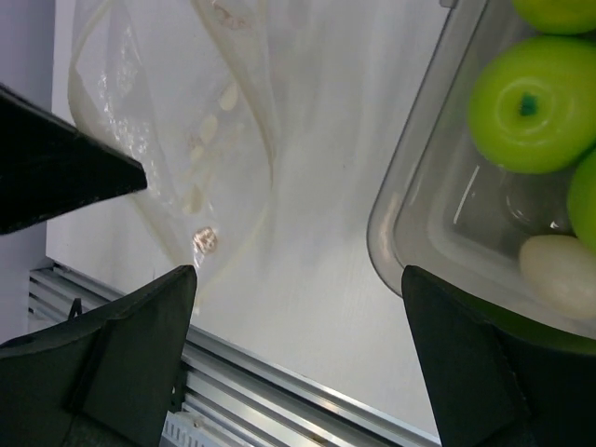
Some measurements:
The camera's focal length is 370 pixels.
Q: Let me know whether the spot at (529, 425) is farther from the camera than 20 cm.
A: no
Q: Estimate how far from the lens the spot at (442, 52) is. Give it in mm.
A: 203
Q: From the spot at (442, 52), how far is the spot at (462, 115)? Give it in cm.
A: 9.1
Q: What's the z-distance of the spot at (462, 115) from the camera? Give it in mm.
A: 282
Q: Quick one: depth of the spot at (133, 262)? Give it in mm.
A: 499
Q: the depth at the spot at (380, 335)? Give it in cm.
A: 32.7
